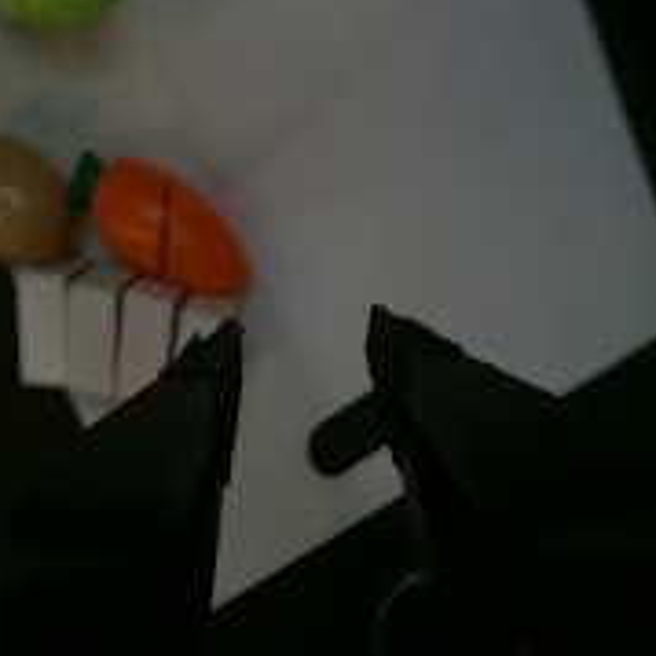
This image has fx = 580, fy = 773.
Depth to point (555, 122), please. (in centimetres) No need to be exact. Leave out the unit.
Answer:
25
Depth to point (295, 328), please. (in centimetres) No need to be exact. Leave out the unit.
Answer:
28
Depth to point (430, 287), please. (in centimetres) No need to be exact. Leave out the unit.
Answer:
27
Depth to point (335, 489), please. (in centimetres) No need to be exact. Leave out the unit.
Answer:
29
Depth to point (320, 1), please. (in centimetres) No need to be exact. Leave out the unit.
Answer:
24
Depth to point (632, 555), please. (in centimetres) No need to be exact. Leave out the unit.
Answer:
8
